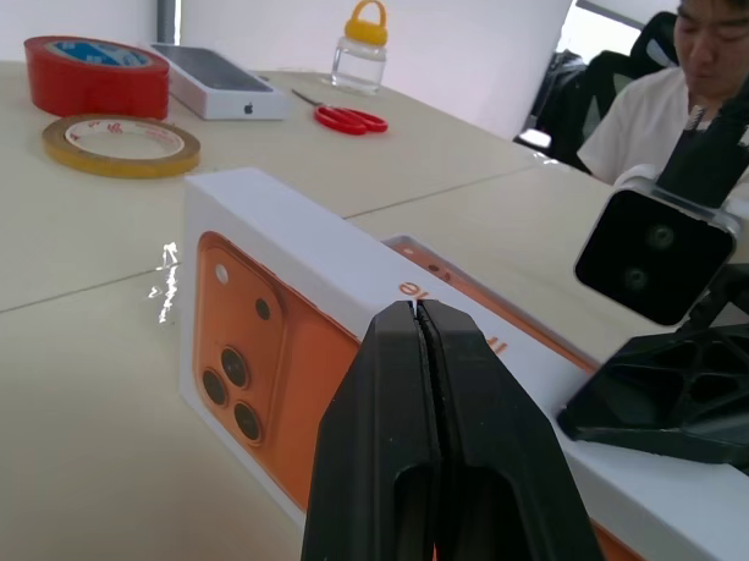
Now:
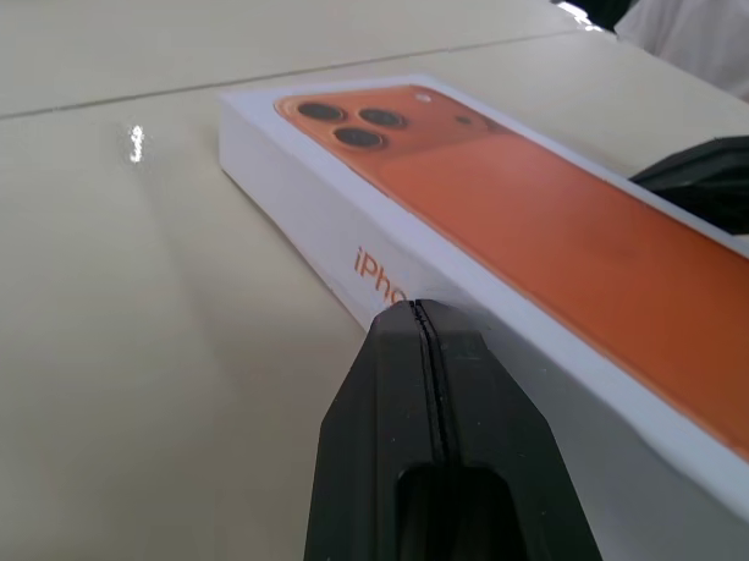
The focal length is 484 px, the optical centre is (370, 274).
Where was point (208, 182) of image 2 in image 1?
hidden
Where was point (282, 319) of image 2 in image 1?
hidden
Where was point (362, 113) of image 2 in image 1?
hidden
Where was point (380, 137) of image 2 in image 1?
hidden
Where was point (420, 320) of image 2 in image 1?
on the gripper
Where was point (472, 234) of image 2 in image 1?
hidden
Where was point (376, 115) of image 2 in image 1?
hidden
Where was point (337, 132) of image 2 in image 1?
hidden
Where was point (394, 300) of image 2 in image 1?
hidden
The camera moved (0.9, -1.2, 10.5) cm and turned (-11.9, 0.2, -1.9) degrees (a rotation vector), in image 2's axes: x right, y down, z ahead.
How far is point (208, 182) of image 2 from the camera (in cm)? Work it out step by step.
In image 1: hidden, so can't triangulate
Depth by eye ≈ 15.3 cm
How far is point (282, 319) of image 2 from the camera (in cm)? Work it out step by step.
In image 1: hidden, so can't triangulate
Depth by eye ≈ 12.2 cm
